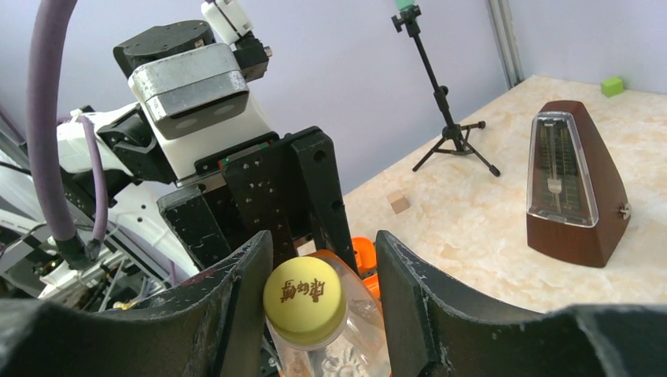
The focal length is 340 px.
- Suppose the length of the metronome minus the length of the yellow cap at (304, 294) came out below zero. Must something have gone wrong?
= yes
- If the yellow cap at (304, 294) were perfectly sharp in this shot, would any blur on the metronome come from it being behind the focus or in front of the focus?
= behind the focus
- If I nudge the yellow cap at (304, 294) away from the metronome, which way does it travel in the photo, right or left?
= left
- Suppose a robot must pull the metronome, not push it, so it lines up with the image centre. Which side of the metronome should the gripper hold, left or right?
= left
